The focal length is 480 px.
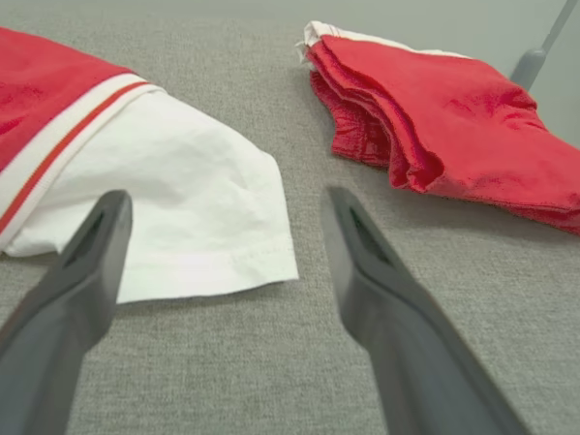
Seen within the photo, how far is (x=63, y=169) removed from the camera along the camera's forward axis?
0.173 meters

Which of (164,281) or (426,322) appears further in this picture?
(164,281)

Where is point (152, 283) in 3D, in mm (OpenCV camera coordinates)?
(-51, 25, 174)

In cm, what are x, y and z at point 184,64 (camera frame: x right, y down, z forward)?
(-7.3, -10.6, 31.6)

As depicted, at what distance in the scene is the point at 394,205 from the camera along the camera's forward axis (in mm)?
259

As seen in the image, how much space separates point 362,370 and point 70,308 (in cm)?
13.9

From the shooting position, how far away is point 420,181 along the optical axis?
0.233m

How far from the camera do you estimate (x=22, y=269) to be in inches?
6.99

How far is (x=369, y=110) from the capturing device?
251 millimetres

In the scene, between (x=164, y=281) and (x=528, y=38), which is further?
(x=528, y=38)

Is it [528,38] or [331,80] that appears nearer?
[331,80]

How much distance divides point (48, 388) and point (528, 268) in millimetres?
238

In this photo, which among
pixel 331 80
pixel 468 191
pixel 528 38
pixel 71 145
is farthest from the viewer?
pixel 528 38

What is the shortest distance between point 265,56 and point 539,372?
25.8 centimetres

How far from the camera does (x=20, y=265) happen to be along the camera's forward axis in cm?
17.8

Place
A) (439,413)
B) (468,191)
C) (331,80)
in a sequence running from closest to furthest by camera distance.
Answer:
(439,413), (468,191), (331,80)

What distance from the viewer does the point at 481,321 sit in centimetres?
22.2

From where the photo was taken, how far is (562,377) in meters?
0.215

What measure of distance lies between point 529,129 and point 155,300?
25.5cm

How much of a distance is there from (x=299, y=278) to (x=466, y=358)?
0.137m

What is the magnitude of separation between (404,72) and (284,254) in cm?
15.0

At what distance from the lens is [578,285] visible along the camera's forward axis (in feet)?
0.840

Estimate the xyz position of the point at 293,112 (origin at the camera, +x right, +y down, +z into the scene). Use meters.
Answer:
(0.002, -0.066, 0.301)
